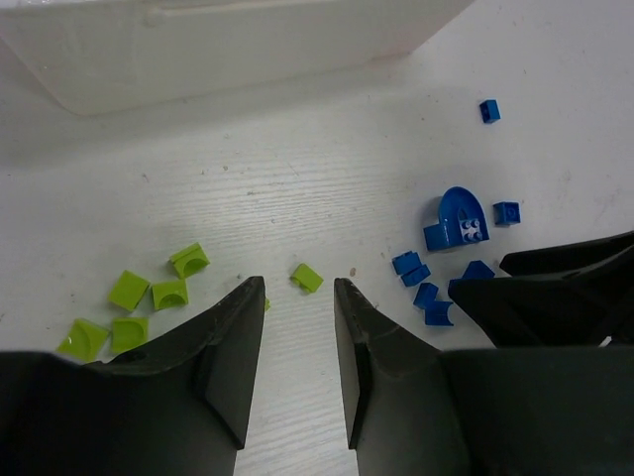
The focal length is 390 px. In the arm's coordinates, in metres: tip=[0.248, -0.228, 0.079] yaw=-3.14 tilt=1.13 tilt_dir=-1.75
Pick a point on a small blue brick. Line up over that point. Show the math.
Small blue brick: pixel (428, 292)
Going straight down, the gripper lands at: (262, 298)
Offset right in the picture ~ 0.108 m
Offset up in the picture ~ 0.006 m
Picture right, in the arm's axes = (cos(yaw), sin(yaw)) = (cos(-3.14), sin(-3.14)) = (-1.000, -0.002)
Picture up, in the arm's axes = (-sin(yaw), cos(yaw)) = (0.002, -1.000)
Move = offset right * picture right + offset up * picture up = 0.108 * (-1.000, -0.002) + 0.006 * (0.002, -1.000) = (-0.108, -0.006) m
Target = tip + move = (0.248, -0.228) + (-0.108, -0.006) = (0.140, -0.234) m
Distance to move = sqrt((-0.108)**2 + (-0.006)**2) = 0.108 m
Lined up before the move (within 0.02 m)? 0.108 >= 0.02, so no
